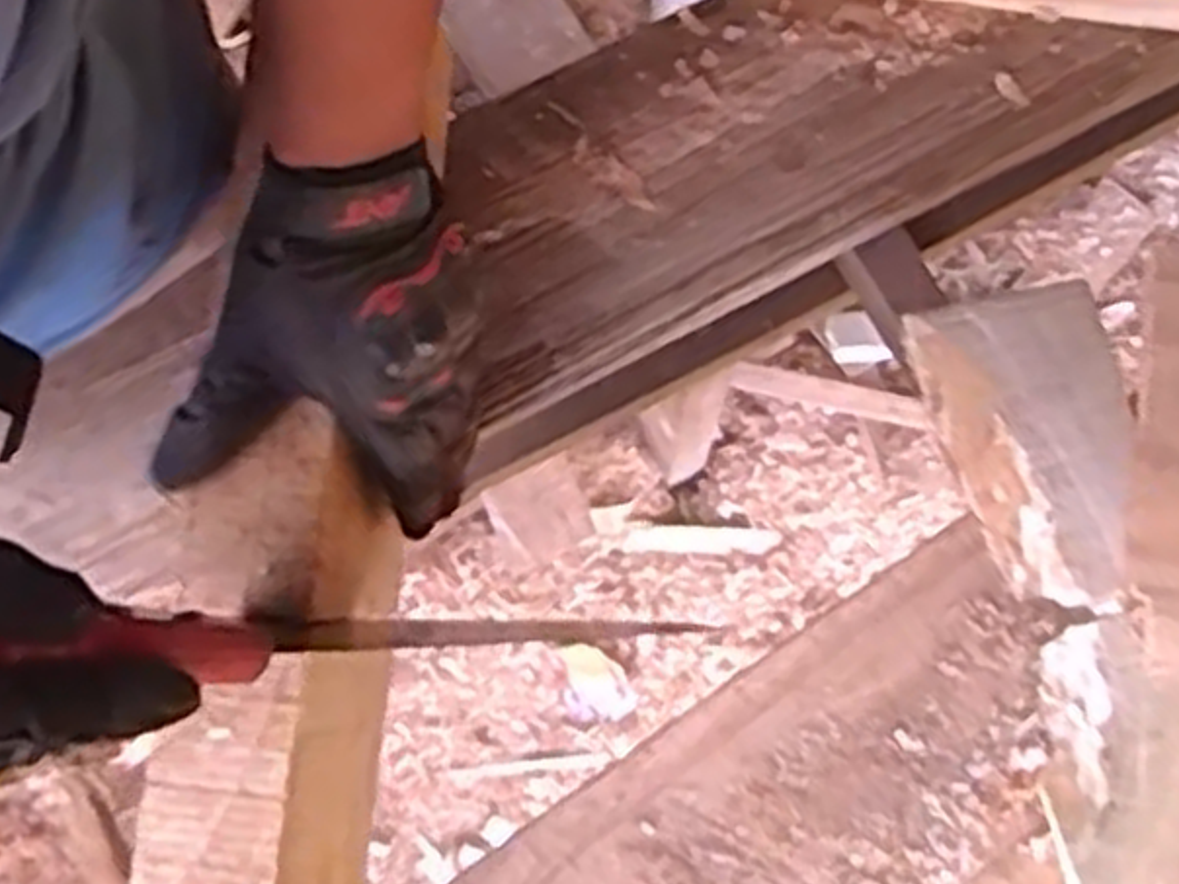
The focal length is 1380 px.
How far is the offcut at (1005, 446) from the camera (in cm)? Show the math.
Opposite edges: (988, 294), (1104, 611)
Physical span ≈ 16.0 cm
Span in the image = √((1104 - 988)² + (611 - 294)²) = 338 px
Distance = focal length × physical span / span in the image = 1380 × 16.0 / 338 = 65.3 cm
